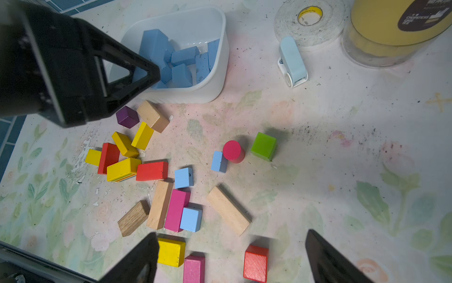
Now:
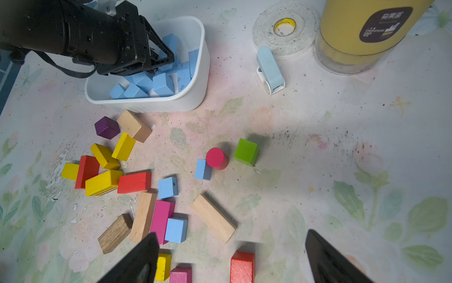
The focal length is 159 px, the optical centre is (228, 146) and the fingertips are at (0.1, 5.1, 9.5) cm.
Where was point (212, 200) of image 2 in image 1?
[227, 193]
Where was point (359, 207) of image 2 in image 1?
[384, 210]
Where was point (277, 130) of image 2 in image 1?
[297, 125]
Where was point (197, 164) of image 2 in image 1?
[214, 156]
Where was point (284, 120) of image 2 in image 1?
[305, 115]
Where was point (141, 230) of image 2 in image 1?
[157, 217]
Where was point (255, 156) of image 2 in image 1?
[272, 151]
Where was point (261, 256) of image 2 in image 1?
[275, 252]
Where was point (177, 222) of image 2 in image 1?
[192, 212]
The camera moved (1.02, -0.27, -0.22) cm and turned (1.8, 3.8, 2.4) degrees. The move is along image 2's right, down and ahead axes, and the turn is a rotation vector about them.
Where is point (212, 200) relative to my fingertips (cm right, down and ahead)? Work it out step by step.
Same point in image 1: (227, 193)
Lens distortion: small
With the camera's turn undone = (227, 193) rotated by (-1.8, -3.8, -2.4) degrees = (218, 199)
Parallax in x = 218 - 212 = 6 px, too small to triangulate
Estimated depth ≈ 26.2 cm
Right of the camera ≈ -2.6 cm
Down from the camera ≈ 8.3 cm
From the fingertips = (right, down, depth) - fingertips = (-2.6, 8.3, 26.2) - (0.1, 5.1, 9.5) = (-2.7, 3.2, 16.7) cm
Would closing now pinch that exact spot? no
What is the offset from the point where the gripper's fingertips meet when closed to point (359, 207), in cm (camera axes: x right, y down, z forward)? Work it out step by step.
Same point in image 1: (384, 210)
Lens distortion: small, but non-square pixels can throw off triangulation
Estimated depth ≈ 21.4 cm
Right of the camera ≈ 17.7 cm
Down from the camera ≈ 7.6 cm
From the fingertips = (right, down, depth) - fingertips = (17.7, 7.6, 21.4) - (0.1, 5.1, 9.5) = (17.6, 2.5, 11.9) cm
Would closing now pinch that exact spot? no
